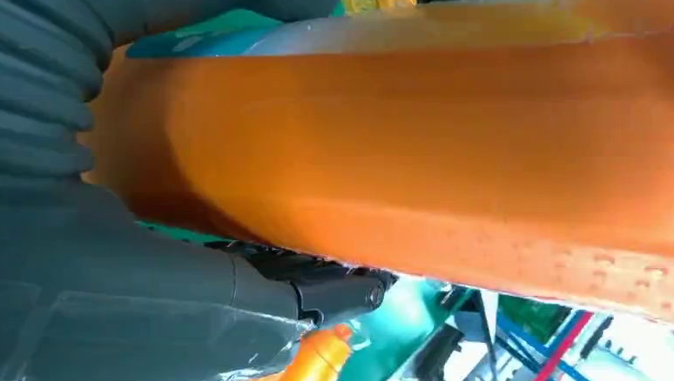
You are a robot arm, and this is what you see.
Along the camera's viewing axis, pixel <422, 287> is 0.612 metres out.
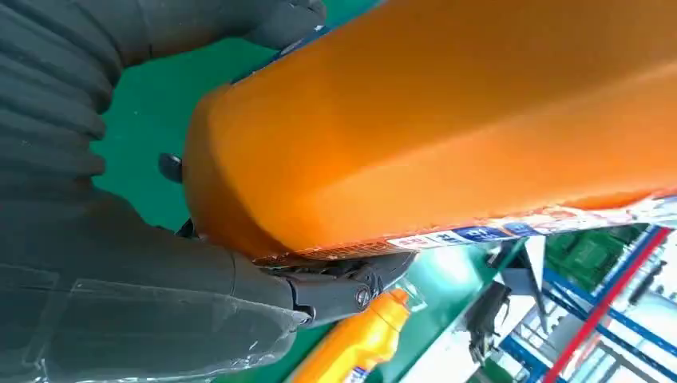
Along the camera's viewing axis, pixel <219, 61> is 0.214 metres out.
